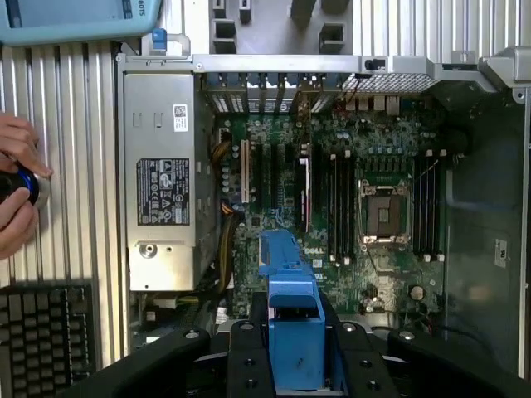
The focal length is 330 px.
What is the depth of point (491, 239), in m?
0.38
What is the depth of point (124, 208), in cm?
31.0
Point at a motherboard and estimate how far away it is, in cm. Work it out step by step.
Pixel: (351, 180)
Edges: (330, 113), (346, 315)
Apparent size = √((346 - 330)² + (315 - 113)²) = 203 px
Real size ≈ 29.3 cm
Distance = focal length × real size / apparent size = 330 × 29.3 / 203 = 47.6 cm
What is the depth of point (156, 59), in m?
0.30
